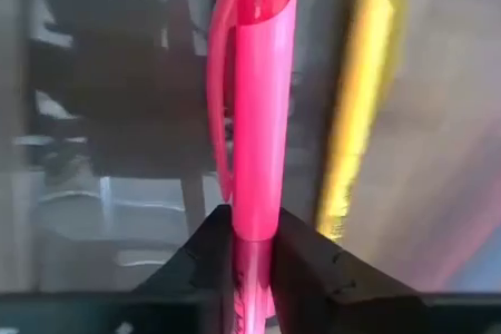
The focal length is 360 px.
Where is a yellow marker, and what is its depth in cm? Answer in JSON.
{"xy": [363, 91], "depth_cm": 12.1}
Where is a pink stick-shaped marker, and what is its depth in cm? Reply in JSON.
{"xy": [255, 104], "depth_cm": 7.5}
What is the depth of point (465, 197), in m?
0.186
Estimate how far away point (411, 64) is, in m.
0.146
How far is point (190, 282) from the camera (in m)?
0.062
